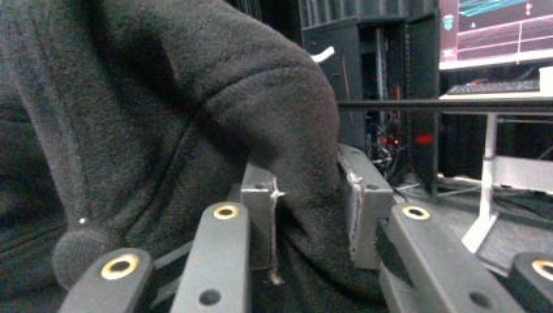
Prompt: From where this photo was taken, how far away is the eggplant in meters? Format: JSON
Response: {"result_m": null}

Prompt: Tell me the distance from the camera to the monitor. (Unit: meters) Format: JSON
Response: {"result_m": 1.18}

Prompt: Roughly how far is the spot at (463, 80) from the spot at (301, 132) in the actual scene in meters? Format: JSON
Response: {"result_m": 1.66}

